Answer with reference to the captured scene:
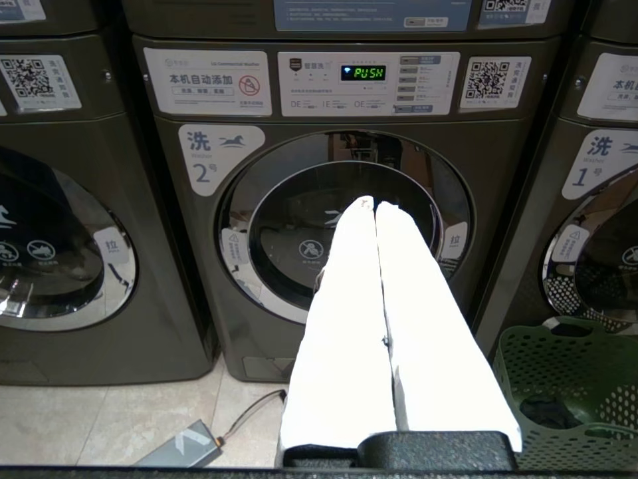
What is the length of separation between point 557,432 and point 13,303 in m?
1.260

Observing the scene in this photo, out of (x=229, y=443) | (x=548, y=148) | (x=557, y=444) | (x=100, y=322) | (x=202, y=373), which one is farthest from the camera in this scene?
(x=202, y=373)

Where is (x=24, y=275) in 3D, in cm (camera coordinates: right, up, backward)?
(-66.7, -8.1, -100.7)

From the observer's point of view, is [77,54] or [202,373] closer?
[77,54]

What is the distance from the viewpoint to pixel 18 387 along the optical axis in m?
1.324

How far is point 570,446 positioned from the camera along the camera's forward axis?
0.926 metres

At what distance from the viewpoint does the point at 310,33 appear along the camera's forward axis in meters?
0.637

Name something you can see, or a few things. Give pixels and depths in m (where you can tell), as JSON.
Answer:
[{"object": "basket", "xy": [587, 392], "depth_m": 1.193}, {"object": "cable", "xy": [248, 412]}]

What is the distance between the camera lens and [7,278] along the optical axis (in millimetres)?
1012

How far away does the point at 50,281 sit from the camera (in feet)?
3.358

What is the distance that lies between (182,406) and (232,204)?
2.357 feet

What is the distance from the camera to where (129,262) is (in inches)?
38.51

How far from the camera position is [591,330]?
3.442ft

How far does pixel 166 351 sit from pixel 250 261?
0.452 m

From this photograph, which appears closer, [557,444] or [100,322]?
[557,444]

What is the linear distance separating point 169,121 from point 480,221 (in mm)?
630

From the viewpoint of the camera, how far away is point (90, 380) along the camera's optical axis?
1.286 meters

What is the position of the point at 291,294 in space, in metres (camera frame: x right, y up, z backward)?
(-0.065, -0.130, -1.037)
